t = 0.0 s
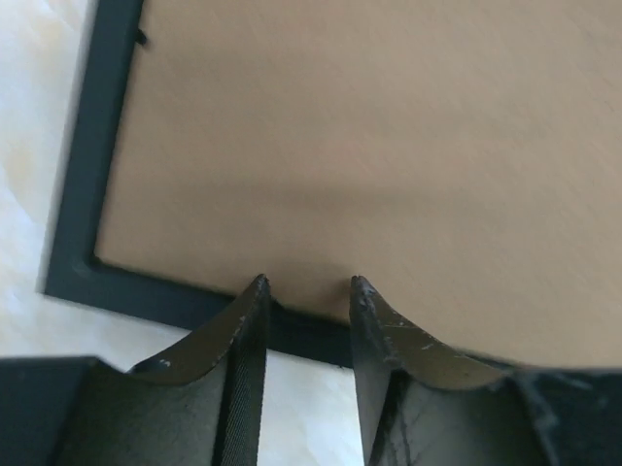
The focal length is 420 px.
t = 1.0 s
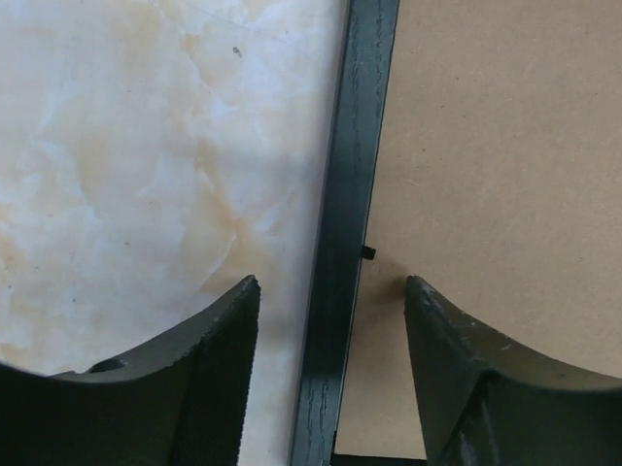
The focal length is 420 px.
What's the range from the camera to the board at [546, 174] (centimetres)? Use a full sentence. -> Looking through the camera, the board at [546, 174] is about 15 cm away.
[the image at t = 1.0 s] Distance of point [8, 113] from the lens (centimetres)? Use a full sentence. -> Point [8, 113] lies at roughly 14 cm from the camera.
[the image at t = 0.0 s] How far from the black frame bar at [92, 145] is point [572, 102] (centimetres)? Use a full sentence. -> The estimated distance from the black frame bar at [92, 145] to point [572, 102] is 17 cm.
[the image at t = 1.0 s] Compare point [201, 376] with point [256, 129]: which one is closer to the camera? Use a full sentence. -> Between point [201, 376] and point [256, 129], the one closer to the camera is point [201, 376].
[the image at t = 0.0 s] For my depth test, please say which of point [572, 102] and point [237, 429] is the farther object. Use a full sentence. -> As for point [572, 102] and point [237, 429], the farther away is point [572, 102].
